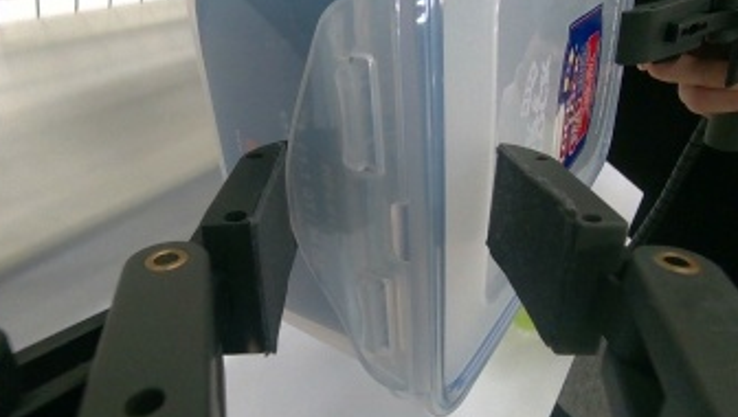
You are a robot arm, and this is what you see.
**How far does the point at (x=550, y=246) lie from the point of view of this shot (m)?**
around 0.087 m

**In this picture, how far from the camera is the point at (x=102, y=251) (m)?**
around 0.259 m

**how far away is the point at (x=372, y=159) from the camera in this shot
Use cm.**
around 10.3 cm

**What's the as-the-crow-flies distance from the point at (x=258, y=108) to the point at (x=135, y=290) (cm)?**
around 7.6 cm

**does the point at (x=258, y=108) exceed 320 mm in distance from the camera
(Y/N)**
N

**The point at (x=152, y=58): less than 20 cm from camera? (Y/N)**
N

